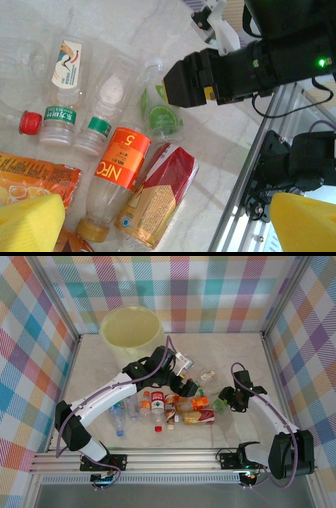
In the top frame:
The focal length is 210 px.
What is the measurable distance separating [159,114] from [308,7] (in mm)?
217

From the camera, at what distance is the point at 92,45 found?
1.245 feet

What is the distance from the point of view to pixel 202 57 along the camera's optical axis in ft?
0.785

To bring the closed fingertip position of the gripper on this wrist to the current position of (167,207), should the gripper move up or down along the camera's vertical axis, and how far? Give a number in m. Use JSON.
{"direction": "down", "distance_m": 0.072}

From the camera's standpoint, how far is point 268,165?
0.410 meters

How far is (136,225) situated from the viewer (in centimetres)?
25.6

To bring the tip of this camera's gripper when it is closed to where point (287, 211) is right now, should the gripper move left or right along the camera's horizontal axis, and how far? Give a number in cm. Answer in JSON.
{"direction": "right", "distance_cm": 4.8}

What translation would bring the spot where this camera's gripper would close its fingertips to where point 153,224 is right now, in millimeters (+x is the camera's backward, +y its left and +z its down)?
(-168, 16, 90)

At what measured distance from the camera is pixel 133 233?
0.252 meters

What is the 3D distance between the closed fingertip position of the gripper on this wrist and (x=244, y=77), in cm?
18.3

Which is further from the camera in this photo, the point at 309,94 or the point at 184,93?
the point at 309,94

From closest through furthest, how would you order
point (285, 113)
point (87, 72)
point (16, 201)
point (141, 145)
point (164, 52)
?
point (16, 201) → point (141, 145) → point (87, 72) → point (164, 52) → point (285, 113)

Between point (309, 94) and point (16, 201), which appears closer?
point (16, 201)

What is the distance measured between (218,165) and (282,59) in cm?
25.1

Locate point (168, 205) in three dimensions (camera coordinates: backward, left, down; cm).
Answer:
(-27.5, -0.5, 10.6)

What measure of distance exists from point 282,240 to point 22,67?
31.9 centimetres

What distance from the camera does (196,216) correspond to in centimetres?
35.3

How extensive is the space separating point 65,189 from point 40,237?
17.7 centimetres

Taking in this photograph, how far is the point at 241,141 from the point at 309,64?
10.92 inches

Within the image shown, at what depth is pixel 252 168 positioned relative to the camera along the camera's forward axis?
0.430m

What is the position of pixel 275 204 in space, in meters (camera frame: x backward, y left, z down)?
(-0.089, -0.048, 0.034)

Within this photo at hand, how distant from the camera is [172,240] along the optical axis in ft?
1.067

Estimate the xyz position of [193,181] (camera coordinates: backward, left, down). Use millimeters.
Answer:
(-372, -52, 100)

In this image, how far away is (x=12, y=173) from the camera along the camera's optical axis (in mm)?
225

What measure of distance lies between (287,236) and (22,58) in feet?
1.056

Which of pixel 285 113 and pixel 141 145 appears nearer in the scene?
pixel 141 145

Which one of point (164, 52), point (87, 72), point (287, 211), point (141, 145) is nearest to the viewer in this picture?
point (287, 211)
